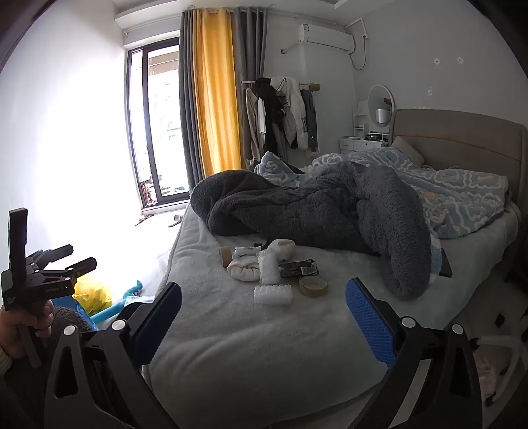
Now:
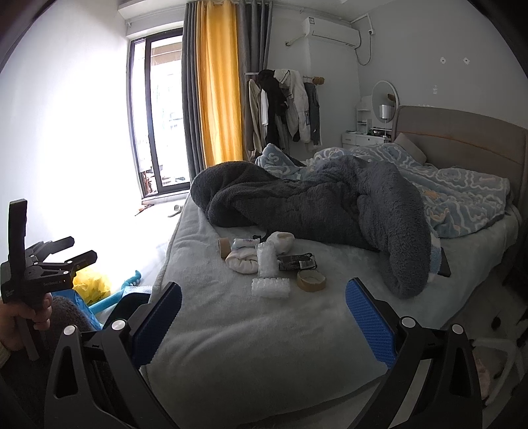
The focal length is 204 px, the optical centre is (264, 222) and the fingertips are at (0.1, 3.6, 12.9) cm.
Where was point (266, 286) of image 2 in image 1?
[268, 293]
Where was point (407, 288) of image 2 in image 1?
[408, 290]
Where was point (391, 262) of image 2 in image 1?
[392, 265]
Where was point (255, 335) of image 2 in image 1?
[259, 342]
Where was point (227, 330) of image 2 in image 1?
[231, 337]
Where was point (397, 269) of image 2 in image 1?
[398, 271]
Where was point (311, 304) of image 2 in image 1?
[313, 309]
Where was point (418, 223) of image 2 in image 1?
[418, 225]
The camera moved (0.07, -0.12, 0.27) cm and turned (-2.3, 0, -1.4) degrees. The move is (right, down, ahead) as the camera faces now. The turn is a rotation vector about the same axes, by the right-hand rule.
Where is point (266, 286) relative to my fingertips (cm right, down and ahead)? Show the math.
Match in image 1: (268, 293)
Lens distortion: small
Corrected for the turn = (268, 293) rotated by (2.3, 0, 1.4) degrees = (266, 284)
Parallax in y = 284 - 286 = -2 px, too small to triangulate
Depth by eye ≈ 31.2 cm
Right of the camera ≈ 0.4 cm
Down from the camera ≈ 10.1 cm
Offset = (right, down, depth) - fingertips = (0.4, 10.1, 31.2) - (0.1, 3.6, 12.9) = (0.3, 6.5, 18.3) cm
Would the fingertips close on that exact spot? no
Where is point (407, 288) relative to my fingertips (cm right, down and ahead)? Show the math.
Match in image 1: (408, 290)
Lens distortion: too large to triangulate
Depth by eye ≈ 24.4 cm
Right of the camera ≈ 22.0 cm
Down from the camera ≈ 10.2 cm
Offset = (right, down, depth) - fingertips = (22.0, 10.2, 24.4) - (0.1, 3.6, 12.9) = (21.9, 6.6, 11.5) cm
Would the fingertips close on that exact spot? no
